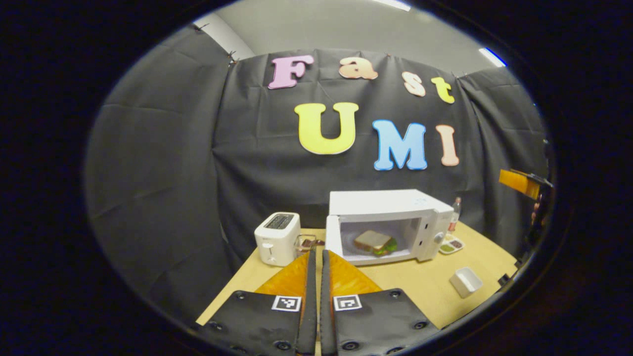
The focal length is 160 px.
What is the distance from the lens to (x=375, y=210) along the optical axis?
17.49 inches

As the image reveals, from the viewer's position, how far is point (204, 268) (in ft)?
1.835

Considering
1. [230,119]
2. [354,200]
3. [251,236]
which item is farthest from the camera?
[251,236]

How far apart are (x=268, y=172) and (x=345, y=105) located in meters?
0.607

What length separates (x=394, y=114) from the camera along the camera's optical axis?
2.589 ft

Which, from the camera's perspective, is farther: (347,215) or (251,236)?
(251,236)

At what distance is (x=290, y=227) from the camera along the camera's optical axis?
1.778 feet

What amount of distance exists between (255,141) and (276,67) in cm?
62.8

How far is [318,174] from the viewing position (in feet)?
2.669

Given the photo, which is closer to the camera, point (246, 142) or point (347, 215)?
point (347, 215)

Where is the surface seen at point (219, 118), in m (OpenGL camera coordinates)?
(-0.564, 0.408, -0.718)

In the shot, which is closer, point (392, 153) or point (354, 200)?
point (354, 200)

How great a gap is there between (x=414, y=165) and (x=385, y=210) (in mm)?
559

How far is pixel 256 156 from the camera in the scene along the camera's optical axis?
77.9 cm

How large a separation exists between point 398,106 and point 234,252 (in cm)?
157.2

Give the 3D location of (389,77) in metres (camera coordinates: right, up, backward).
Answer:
(0.479, 0.778, -0.748)

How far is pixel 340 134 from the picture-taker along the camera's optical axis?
80.2cm

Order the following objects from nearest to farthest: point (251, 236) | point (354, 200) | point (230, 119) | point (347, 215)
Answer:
point (347, 215) → point (354, 200) → point (230, 119) → point (251, 236)

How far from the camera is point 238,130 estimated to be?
76.0 cm

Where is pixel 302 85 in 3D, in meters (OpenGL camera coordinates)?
(-0.089, 0.661, -0.791)

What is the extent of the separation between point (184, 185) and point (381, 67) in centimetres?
138.5

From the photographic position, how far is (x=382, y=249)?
52.0 cm

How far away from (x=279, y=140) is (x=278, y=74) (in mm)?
545
